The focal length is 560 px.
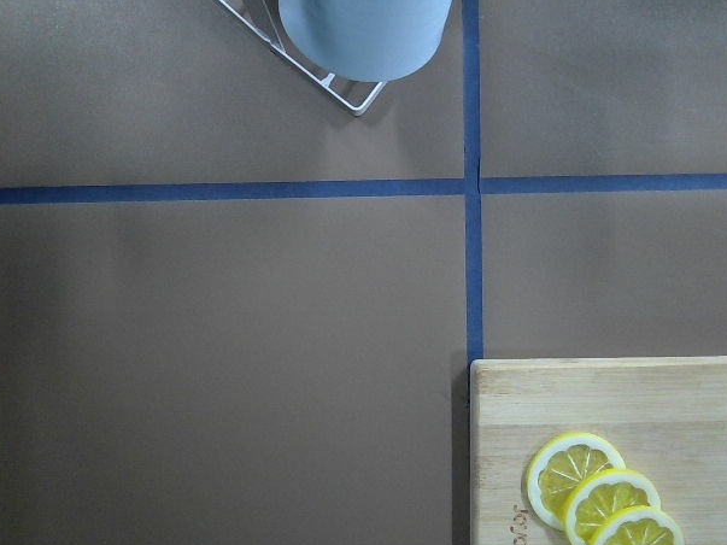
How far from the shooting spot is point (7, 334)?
0.343 m

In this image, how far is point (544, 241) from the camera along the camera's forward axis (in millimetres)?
341

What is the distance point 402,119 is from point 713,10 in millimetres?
201

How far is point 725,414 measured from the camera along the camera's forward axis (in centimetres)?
33.0

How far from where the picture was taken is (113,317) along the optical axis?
13.47 inches

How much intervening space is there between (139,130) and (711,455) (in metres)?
0.394

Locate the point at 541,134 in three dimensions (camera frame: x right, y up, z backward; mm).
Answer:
(108, 84, -339)

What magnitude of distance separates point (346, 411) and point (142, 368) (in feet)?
0.417

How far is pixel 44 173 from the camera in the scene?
0.340 metres

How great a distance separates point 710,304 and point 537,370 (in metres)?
0.118

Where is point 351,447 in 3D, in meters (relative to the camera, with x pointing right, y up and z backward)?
(-0.007, -0.108, -0.345)

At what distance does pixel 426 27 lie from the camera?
0.226m

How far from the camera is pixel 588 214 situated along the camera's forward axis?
0.341 meters

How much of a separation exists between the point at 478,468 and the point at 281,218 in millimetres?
190

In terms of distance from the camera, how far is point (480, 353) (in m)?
0.343

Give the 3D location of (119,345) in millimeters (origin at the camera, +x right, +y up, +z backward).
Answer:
(-148, -44, -343)

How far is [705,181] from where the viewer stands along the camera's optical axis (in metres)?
0.340

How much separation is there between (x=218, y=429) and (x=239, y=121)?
18.8 centimetres
